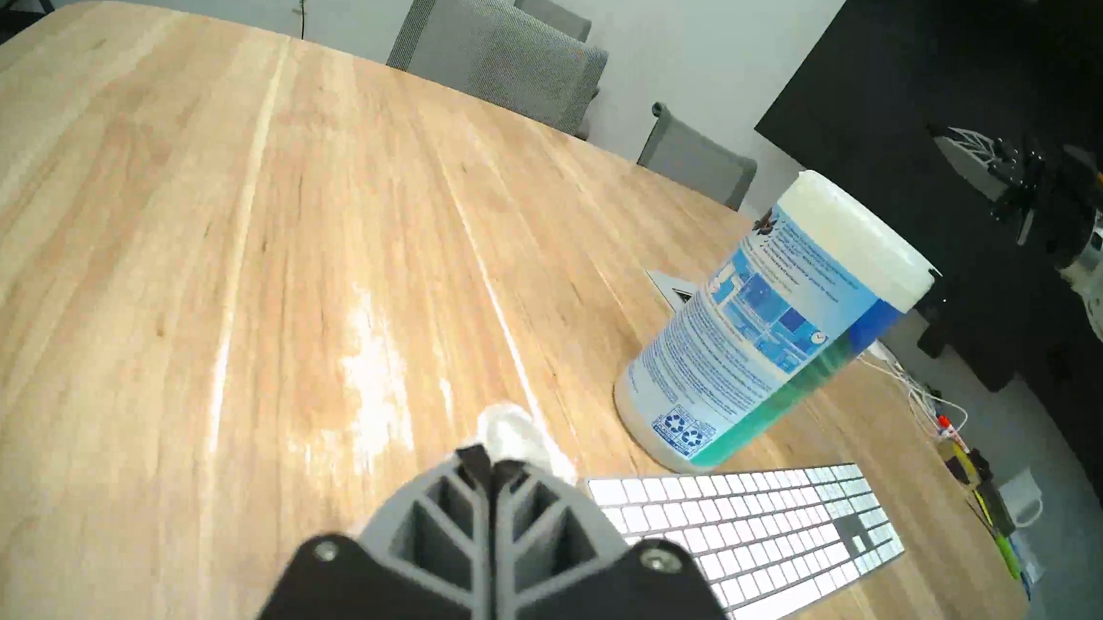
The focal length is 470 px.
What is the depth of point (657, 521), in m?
0.289
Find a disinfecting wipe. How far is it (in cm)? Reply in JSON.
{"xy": [821, 278], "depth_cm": 24.5}
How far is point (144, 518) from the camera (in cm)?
17.2
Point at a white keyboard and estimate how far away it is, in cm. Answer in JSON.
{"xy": [778, 540], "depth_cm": 33.3}
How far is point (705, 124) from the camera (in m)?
1.789
